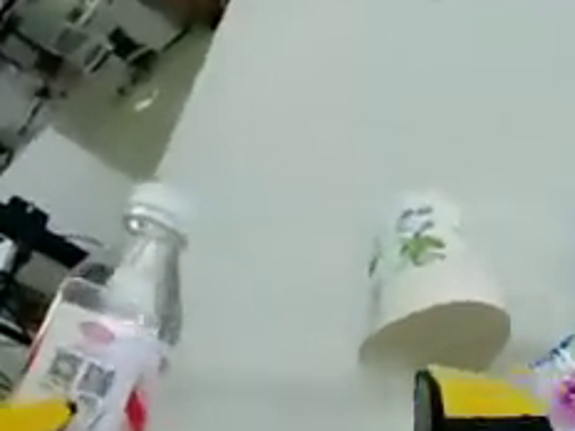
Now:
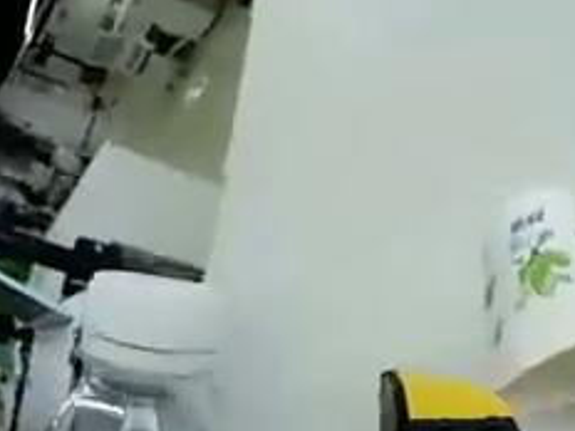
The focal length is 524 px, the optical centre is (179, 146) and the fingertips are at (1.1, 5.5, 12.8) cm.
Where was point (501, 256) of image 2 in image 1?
[388, 237]
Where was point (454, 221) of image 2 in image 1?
[357, 221]
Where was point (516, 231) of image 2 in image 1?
[404, 219]
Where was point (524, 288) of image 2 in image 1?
[403, 259]
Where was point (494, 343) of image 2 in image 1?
[374, 299]
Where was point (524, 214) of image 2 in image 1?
[413, 207]
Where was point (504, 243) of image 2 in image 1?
[392, 227]
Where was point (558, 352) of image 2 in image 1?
[423, 308]
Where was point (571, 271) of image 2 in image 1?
[445, 252]
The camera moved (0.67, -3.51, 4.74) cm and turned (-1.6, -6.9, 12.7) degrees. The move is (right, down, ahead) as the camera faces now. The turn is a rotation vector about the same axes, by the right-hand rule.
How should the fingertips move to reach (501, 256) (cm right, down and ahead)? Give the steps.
In image 1: (388, 237)
Lens distortion: too large to triangulate
Depth by eye ≈ 18.9 cm
Right of the camera ≈ 13.7 cm
Down from the camera ≈ 4.7 cm
Offset = (right, down, depth) − fingertips = (13.7, 4.7, 18.9) − (1.1, 5.5, 12.8) = (12.6, -0.8, 6.1) cm
Would closing now pinch that exact spot? no
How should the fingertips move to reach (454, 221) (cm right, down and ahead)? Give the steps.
In image 1: (357, 221)
Lens distortion: too large to triangulate
Depth by eye ≈ 29.2 cm
Right of the camera ≈ 17.1 cm
Down from the camera ≈ 4.7 cm
Offset = (right, down, depth) − fingertips = (17.1, 4.7, 29.2) − (1.1, 5.5, 12.8) = (16.0, -0.8, 16.4) cm
Would closing now pinch that exact spot? no
